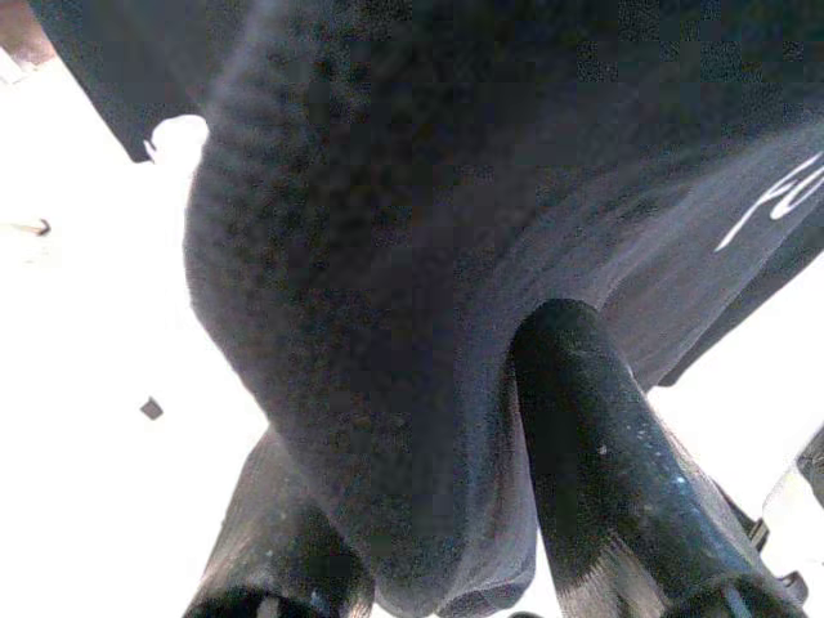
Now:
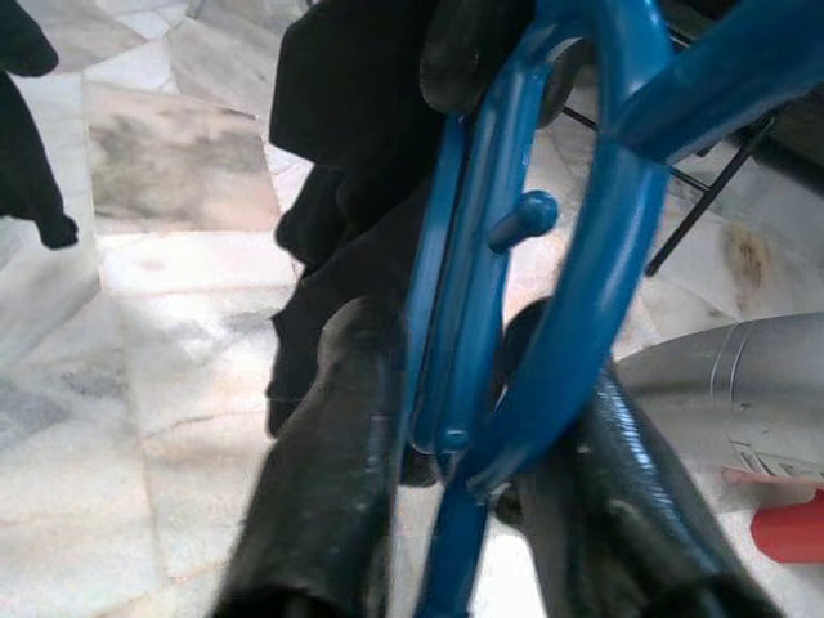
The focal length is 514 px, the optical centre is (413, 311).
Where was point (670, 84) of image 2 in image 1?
moved
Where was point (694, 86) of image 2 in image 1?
moved
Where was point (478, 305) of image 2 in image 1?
moved
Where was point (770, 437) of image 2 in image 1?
out of view
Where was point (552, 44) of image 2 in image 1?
moved
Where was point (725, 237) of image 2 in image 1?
out of view
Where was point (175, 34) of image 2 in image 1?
out of view
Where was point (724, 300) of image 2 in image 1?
out of view
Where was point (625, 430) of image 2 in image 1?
on the gripper
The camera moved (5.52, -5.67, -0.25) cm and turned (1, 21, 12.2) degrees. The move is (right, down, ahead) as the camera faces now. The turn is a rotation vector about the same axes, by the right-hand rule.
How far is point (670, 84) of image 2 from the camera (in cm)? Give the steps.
In image 1: it moved, so can't triangulate
Estimated depth: about 8.3 cm
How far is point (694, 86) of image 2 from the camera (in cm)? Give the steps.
In image 1: it moved, so can't triangulate
Estimated depth: about 8.2 cm
